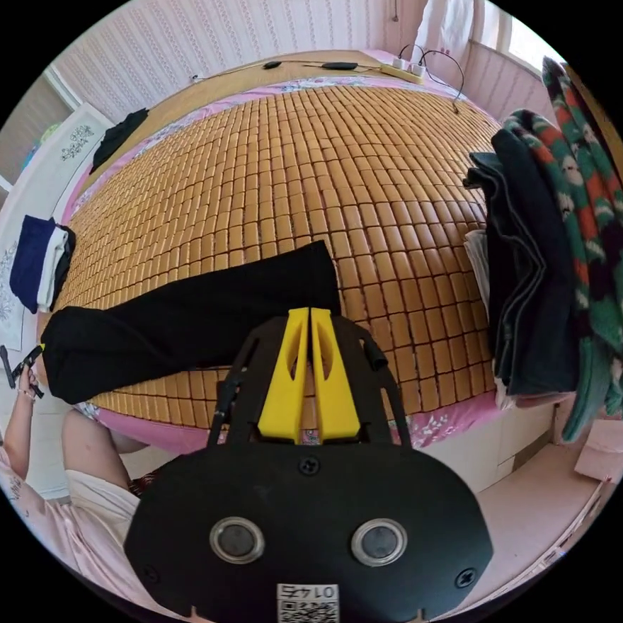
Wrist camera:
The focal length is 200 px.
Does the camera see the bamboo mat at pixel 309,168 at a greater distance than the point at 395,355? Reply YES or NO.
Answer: YES
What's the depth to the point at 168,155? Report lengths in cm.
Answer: 38.0
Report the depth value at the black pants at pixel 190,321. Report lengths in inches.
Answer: 9.9
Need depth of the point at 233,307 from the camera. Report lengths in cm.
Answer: 24.4
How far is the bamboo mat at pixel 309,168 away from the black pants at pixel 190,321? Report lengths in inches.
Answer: 12.1
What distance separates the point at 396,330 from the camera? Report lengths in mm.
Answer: 221
